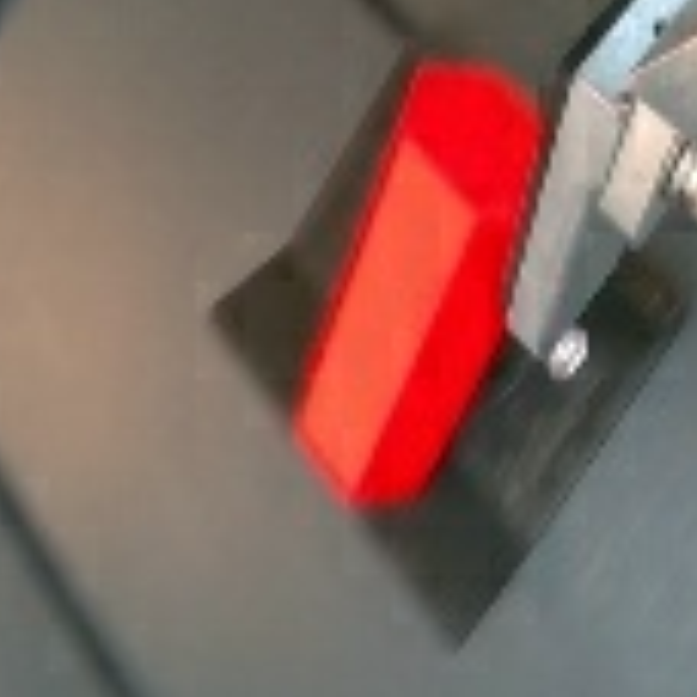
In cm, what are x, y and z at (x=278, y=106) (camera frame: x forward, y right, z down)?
(36.9, -2.8, -7.1)

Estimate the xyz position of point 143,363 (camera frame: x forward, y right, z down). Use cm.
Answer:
(38.8, -8.4, 0.4)

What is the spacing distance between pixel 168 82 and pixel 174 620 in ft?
0.54

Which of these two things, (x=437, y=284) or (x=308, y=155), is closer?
(x=437, y=284)

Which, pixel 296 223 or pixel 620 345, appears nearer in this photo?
pixel 620 345

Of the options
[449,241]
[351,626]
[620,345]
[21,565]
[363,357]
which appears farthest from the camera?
[21,565]

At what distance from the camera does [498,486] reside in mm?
334

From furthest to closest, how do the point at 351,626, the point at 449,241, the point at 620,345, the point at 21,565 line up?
the point at 21,565 > the point at 351,626 > the point at 620,345 > the point at 449,241

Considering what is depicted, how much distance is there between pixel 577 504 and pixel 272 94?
0.16 metres

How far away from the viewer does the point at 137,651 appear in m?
0.39

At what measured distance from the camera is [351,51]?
359mm

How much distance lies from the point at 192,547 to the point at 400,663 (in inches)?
3.47

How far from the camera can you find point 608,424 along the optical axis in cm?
32.3

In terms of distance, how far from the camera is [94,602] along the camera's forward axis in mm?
395

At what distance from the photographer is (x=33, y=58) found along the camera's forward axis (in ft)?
1.34

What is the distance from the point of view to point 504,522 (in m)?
0.33

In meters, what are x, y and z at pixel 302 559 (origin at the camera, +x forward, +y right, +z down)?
(0.364, -0.018, 0.059)

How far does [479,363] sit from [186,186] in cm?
15.3

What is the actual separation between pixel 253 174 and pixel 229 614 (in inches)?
5.06

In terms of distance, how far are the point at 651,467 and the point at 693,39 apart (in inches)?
9.22

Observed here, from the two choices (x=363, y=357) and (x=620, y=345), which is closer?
(x=363, y=357)

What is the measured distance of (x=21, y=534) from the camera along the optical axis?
1.329 feet

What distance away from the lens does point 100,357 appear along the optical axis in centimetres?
39.5
